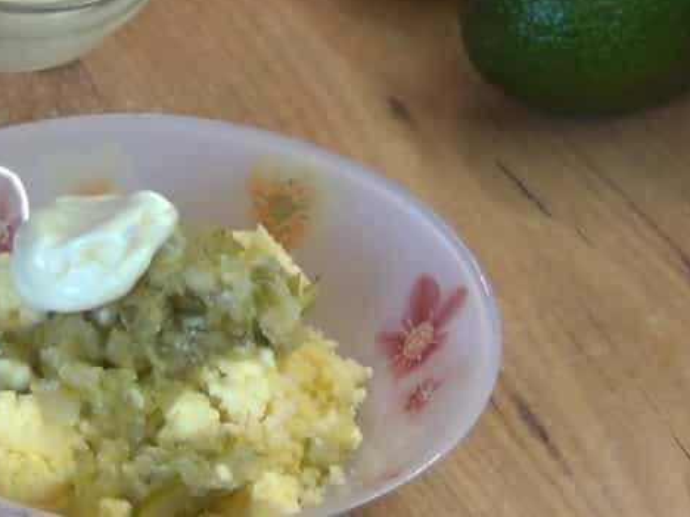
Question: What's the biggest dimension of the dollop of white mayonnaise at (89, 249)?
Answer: Roughly 4.6 cm

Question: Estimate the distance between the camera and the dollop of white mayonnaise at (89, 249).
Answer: Roughly 61.6 cm

